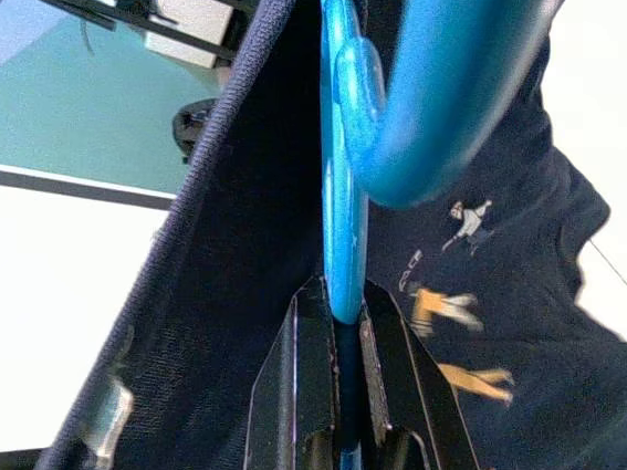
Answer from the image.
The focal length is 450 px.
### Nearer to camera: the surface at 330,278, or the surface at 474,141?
the surface at 474,141

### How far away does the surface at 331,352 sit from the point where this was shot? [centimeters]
7.6cm

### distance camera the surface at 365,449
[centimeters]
7.2cm

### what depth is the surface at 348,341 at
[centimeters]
8.2cm

